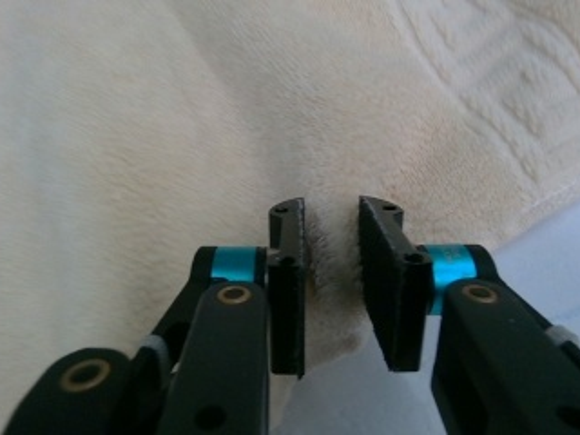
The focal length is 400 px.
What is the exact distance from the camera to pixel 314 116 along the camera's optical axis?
0.459ft

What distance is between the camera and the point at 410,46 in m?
0.15

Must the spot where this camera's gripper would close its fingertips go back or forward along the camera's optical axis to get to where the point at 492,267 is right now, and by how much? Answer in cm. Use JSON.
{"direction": "back", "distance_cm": 3.4}

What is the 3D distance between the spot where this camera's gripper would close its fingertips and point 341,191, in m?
0.02

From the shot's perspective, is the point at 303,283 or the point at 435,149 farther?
the point at 435,149

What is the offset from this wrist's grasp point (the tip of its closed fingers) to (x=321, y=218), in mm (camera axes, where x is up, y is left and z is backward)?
(6, 0, -1)

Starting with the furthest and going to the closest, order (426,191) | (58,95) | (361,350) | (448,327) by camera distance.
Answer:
(58,95), (426,191), (361,350), (448,327)

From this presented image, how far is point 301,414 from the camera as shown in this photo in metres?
0.10

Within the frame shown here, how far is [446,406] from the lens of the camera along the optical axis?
70mm

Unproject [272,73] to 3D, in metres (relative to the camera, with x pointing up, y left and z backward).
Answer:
(0.054, 0.006, -0.147)

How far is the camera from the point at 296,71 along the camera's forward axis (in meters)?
0.15

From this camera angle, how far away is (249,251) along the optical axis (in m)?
0.09

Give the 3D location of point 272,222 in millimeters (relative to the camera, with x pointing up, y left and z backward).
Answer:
(-1, 4, -95)

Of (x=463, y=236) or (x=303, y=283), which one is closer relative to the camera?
(x=303, y=283)

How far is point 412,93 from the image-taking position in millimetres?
142

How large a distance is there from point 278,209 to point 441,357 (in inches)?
1.95

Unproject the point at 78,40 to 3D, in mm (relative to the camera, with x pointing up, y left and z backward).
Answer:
(70, 84, -156)

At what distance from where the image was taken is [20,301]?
123 millimetres

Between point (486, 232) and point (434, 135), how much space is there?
38mm

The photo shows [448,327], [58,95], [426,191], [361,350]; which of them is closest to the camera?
[448,327]

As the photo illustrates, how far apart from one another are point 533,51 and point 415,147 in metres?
0.06

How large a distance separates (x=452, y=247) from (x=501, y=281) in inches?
0.45

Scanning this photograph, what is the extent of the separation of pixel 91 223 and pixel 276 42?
0.308 ft

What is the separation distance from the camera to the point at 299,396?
0.305ft

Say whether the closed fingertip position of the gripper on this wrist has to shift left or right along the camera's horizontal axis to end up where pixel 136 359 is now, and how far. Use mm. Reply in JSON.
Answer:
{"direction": "left", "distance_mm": 33}

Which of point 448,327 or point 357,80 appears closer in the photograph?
point 448,327
